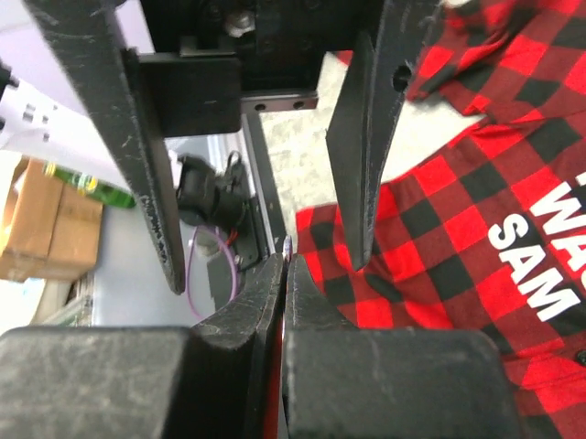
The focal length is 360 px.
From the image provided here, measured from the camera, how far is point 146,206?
0.128m

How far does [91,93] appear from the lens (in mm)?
109

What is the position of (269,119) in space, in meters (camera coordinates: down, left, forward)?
(-0.174, 0.054, 0.637)

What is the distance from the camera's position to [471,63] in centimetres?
41.5

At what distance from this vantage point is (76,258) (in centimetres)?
79.7

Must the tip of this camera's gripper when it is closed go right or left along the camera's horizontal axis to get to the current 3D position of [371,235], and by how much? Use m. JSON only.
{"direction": "right", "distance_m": 0.036}

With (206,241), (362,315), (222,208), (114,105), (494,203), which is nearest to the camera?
(114,105)

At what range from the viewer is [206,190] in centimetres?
50.2

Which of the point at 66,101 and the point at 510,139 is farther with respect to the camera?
the point at 66,101

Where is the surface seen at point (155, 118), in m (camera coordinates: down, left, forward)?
(-0.039, 0.057, 0.140)

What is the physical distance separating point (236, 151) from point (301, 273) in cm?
57.1

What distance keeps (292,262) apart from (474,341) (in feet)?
0.334

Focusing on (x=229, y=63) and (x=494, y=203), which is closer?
(x=229, y=63)

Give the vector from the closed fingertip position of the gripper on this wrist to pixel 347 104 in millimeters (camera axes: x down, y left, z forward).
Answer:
(-67, -26, 4)

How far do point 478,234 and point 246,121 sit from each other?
18.25 inches

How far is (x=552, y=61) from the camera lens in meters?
0.379

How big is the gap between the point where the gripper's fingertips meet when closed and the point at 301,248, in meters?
0.350

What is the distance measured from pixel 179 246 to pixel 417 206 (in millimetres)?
333

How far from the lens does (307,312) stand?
0.281 feet

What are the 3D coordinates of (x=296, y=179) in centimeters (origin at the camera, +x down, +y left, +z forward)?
(-5.8, 0.6, 55.5)

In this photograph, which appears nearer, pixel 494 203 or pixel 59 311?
pixel 494 203

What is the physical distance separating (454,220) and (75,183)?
705 millimetres

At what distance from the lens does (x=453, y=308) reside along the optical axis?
0.363 m

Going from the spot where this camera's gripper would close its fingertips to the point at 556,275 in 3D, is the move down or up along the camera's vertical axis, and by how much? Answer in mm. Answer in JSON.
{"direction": "down", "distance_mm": 34}

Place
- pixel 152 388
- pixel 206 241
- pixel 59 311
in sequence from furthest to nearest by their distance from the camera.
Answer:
pixel 59 311
pixel 206 241
pixel 152 388

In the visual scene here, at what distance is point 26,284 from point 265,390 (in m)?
1.287

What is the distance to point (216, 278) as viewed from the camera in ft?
1.925
